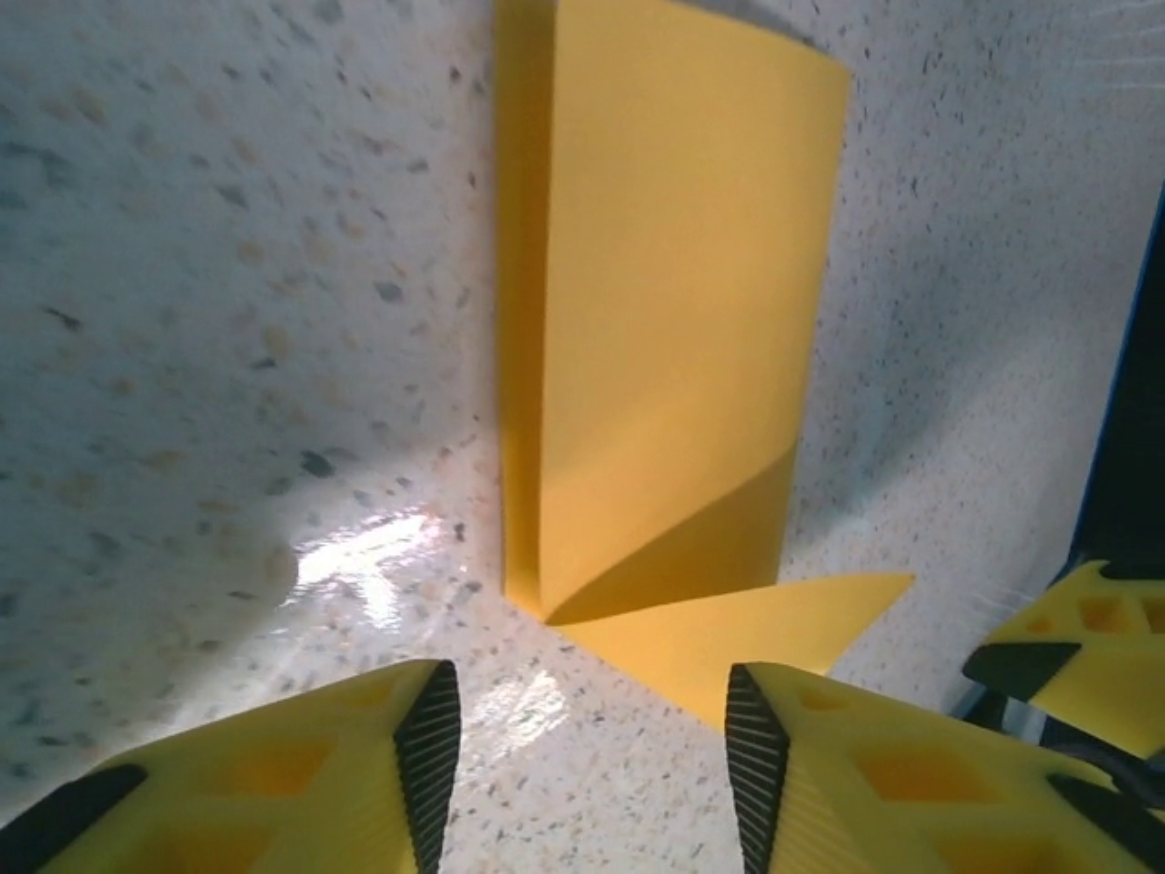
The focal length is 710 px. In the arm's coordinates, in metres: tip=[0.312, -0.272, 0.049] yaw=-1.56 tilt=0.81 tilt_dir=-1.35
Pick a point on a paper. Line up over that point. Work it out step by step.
Paper: at (668, 132)
Spot straight below the gripper: (429, 591)
Error right in the picture ≈ 0.052 m
Error up in the picture ≈ 0.074 m
Picture right, in the arm's axes = (cos(yaw), sin(yaw)) = (cos(-1.56), sin(-1.56)) = (0.011, -1.000)
Picture up, in the arm's axes = (-sin(yaw), cos(yaw)) = (1.000, 0.011)
Move = error right × picture right + error up × picture up = 0.052 × (0.011, -1.000) + 0.074 × (1.000, 0.011) = (0.075, -0.051) m
Target = tip + move = (0.312, -0.272) + (0.075, -0.051) = (0.387, -0.323) m
Distance to move = √(0.075² + (-0.051)²) = 0.091 m
Lined up before moving (within 0.02 m)? 0.091 ≥ 0.02, so no
